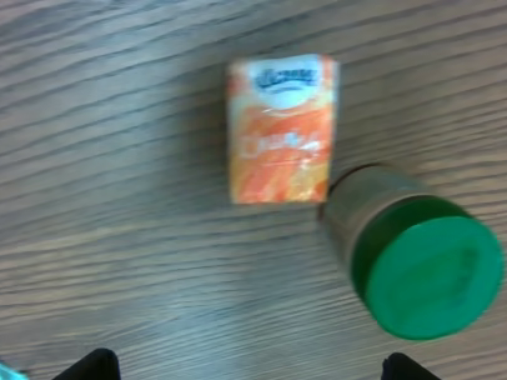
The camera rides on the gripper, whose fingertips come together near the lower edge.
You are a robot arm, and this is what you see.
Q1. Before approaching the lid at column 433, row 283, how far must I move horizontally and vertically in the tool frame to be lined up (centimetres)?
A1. Move the gripper 8.0 cm right and 2.9 cm down.

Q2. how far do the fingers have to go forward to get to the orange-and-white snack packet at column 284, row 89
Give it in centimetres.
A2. Approx. 13.6 cm.

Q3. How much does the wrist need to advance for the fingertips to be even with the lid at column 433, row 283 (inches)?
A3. About 3.3 in.

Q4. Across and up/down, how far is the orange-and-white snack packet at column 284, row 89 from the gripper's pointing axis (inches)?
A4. You'd move 0.6 in right and 1.9 in up.

